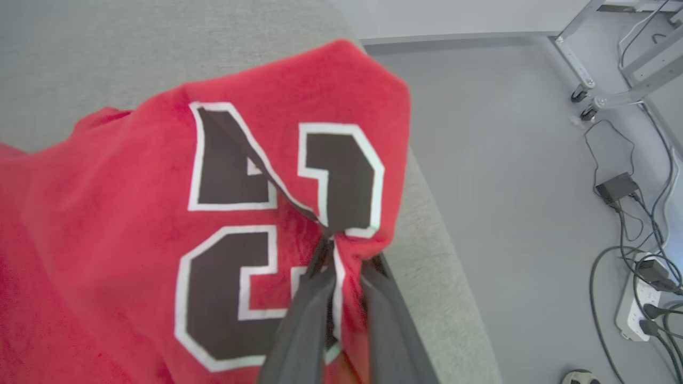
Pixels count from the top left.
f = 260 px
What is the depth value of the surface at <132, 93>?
201 mm or so.
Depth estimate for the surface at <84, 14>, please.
Maybe 228 mm.
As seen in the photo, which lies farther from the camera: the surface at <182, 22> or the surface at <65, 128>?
The surface at <182, 22>, by depth.
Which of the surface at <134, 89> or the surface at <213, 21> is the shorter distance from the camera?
I'd say the surface at <134, 89>.
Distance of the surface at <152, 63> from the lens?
Approximately 217 mm.
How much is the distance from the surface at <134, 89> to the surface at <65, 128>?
That's roughly 54 mm.
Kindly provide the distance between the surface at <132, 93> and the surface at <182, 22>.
My estimate is 98 mm.
